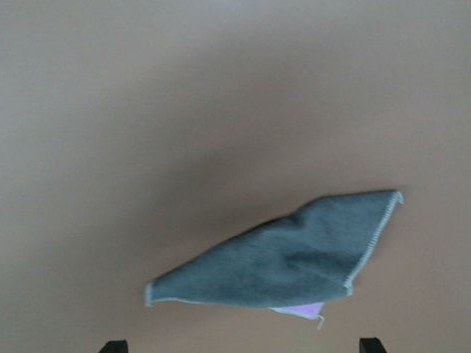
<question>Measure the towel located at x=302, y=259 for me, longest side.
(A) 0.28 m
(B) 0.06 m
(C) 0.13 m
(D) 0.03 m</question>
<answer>(A)</answer>
